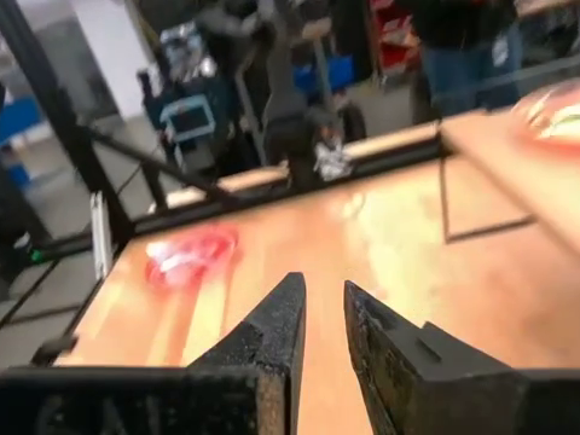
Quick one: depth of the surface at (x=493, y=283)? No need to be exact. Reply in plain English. It's roughly 0.4 metres from the lens.
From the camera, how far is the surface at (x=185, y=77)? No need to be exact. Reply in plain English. Estimated at 2.4 metres.
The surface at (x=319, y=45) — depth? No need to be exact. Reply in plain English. Estimated at 2.7 metres.
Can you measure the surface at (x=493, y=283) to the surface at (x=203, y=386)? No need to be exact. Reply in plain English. roughly 0.4 metres
